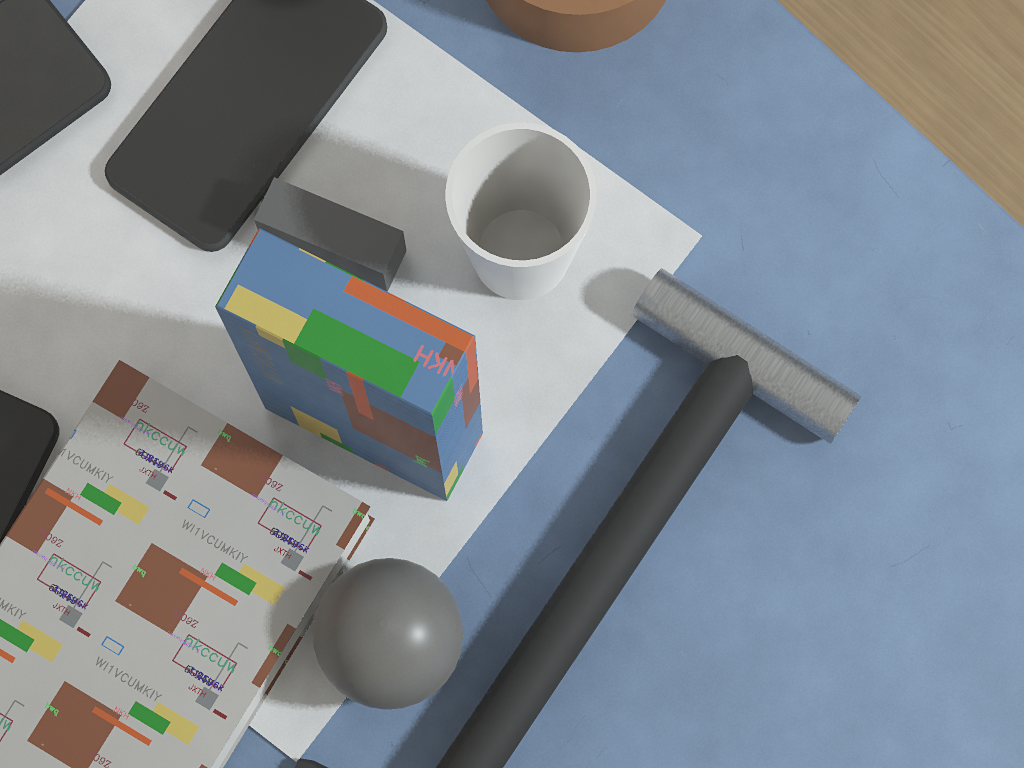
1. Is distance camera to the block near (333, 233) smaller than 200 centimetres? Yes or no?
Yes
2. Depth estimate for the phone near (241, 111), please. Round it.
111 centimetres
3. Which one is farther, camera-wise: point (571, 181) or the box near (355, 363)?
Point (571, 181)
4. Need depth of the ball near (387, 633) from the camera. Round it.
100 centimetres
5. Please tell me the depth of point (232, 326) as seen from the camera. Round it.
93 centimetres
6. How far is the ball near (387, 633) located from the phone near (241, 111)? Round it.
27 centimetres
